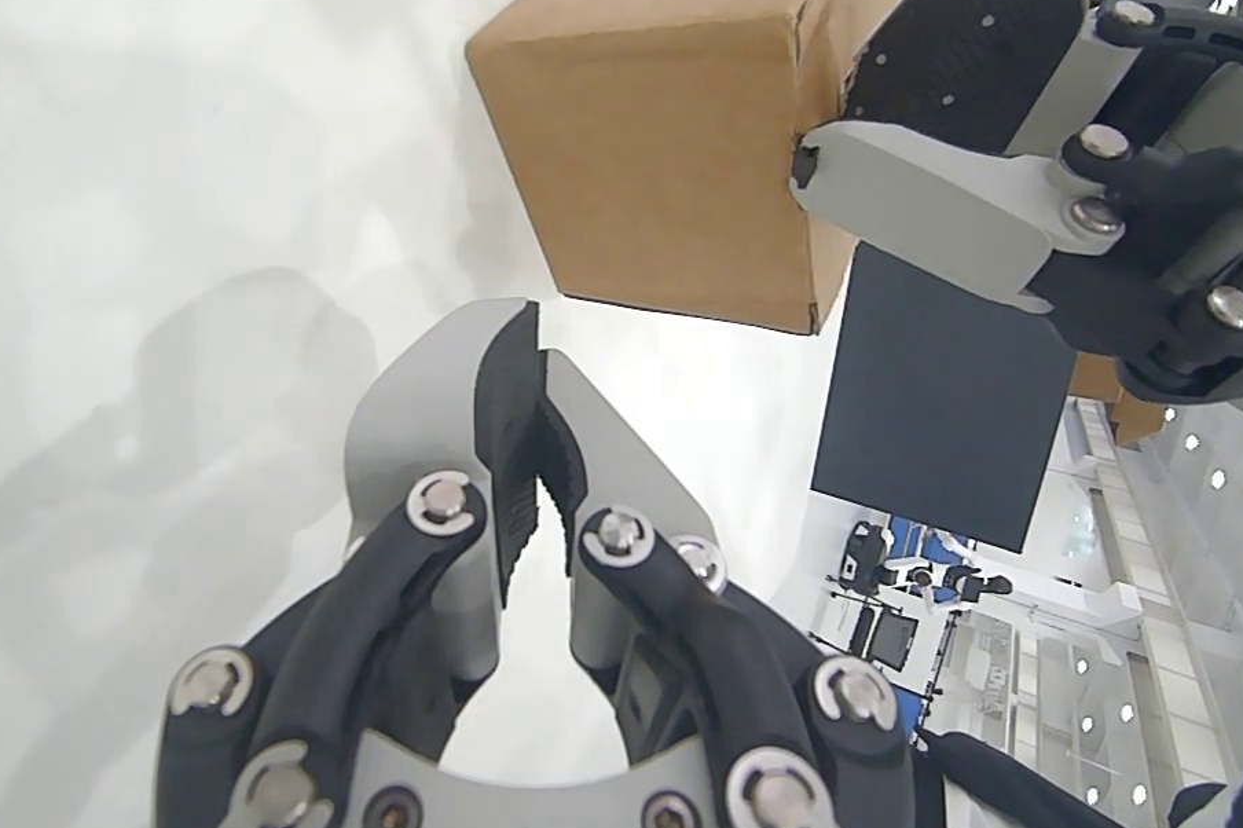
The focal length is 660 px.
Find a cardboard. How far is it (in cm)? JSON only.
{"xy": [655, 79], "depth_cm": 13.8}
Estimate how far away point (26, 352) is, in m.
0.096
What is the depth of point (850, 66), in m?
0.148
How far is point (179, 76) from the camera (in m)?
0.107
